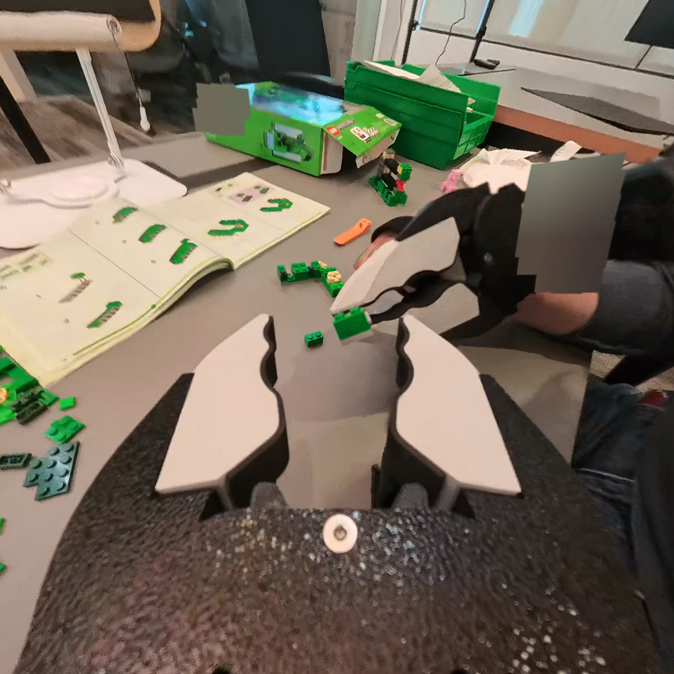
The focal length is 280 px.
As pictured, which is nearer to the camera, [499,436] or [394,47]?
[499,436]

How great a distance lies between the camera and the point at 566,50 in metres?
2.754

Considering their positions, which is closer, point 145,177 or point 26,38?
point 26,38

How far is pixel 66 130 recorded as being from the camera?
2.175 meters

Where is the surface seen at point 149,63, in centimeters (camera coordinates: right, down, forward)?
(-137.0, -199.8, 206.5)

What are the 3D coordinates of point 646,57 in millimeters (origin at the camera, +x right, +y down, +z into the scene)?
(2733, -2473, 2497)

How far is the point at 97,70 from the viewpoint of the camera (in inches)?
104.37

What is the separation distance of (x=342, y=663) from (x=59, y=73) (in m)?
4.364

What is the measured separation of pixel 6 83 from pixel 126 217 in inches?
147.50

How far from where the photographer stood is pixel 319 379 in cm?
24.7

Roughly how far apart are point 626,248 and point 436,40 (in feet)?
15.377

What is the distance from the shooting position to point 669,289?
0.253 meters

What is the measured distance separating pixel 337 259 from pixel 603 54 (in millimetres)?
4205

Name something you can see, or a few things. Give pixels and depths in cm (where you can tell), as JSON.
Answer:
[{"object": "grey table", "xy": [233, 328]}, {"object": "tiny loose green brick", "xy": [314, 339], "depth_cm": 26.3}]

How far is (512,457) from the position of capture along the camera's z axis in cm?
6.7

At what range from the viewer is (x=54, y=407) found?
20.7 cm

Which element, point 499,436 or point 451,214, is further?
point 451,214

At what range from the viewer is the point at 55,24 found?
274mm
